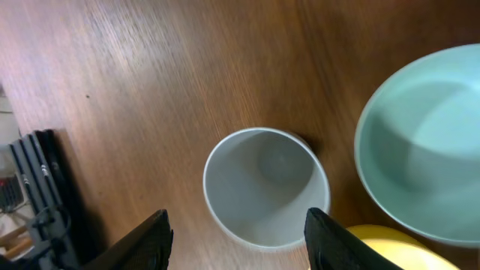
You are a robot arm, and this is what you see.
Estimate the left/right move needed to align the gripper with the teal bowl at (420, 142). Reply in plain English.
Estimate: 142 millimeters right.
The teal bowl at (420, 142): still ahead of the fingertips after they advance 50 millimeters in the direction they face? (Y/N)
Y
